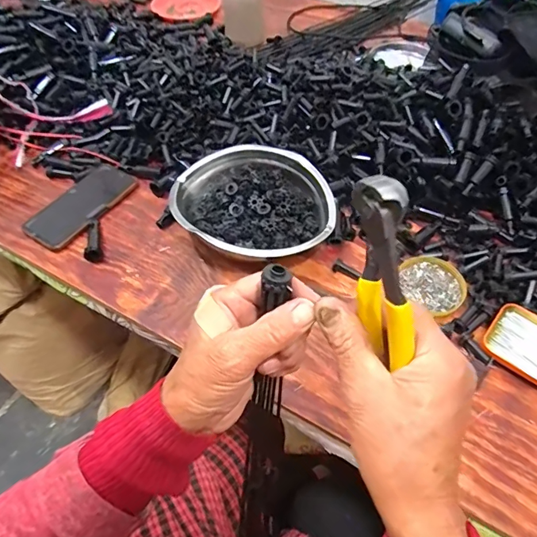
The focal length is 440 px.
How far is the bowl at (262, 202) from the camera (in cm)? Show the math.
Edges: (168, 205), (335, 205)
Real span ≈ 22.7 cm
Apparent span = 335 − 168 = 167 px
Distance from the camera = focal length × real span / apparent span = 440 × 22.7 / 167 = 59.8 cm
